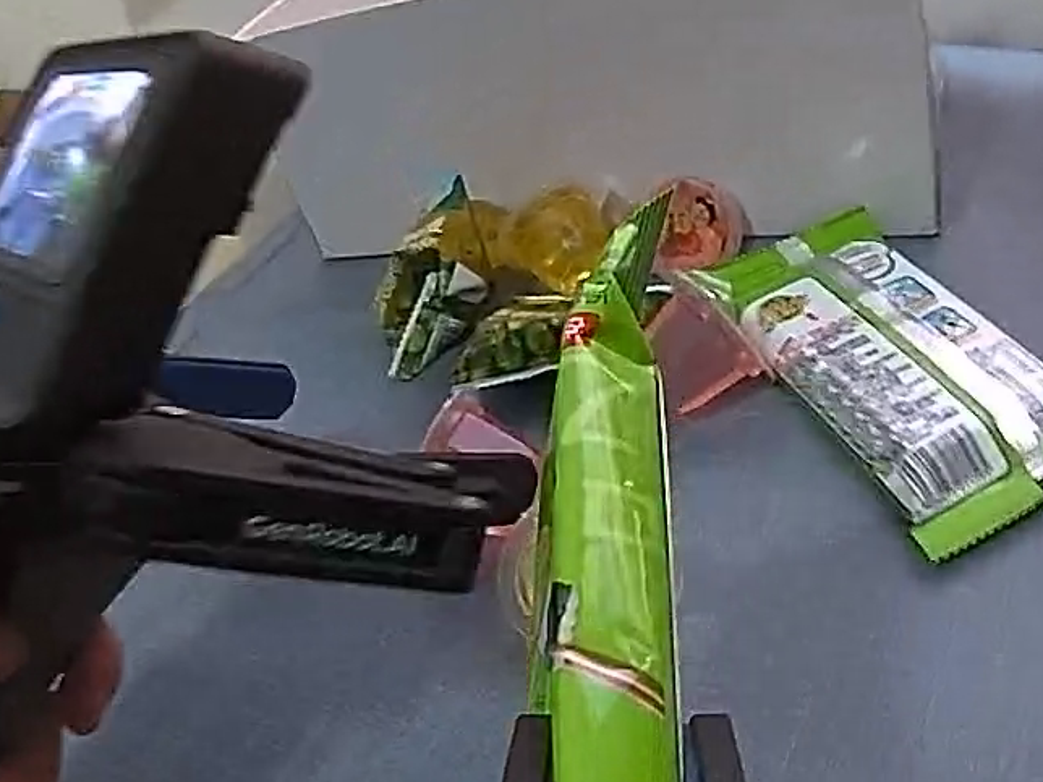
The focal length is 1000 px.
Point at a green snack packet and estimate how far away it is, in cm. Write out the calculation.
Location: (608, 573)
Endpoints: (550, 729), (678, 725)
Size in pixels = sqrt((678 - 550)^2 + (729 - 725)^2) = 128 px
Physical size: about 1.4 cm
Distance from the camera = focal length * physical size / size in pixels = 1000 * 1.4 / 128 = 10.9 cm
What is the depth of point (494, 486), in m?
0.244
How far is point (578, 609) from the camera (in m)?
0.116
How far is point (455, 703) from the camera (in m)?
0.263
